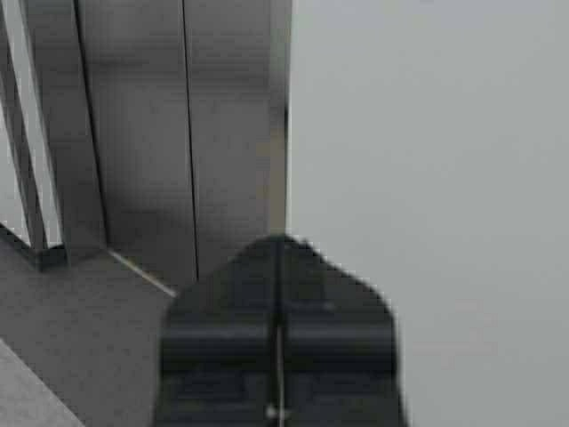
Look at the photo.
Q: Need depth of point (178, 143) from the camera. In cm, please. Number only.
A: 179.1
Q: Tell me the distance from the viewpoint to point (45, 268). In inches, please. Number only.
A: 87.9
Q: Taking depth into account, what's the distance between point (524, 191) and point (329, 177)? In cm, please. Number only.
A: 35.0
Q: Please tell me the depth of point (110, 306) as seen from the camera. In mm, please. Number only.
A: 2053
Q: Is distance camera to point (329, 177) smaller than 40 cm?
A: no
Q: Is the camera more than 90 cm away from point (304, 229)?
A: yes
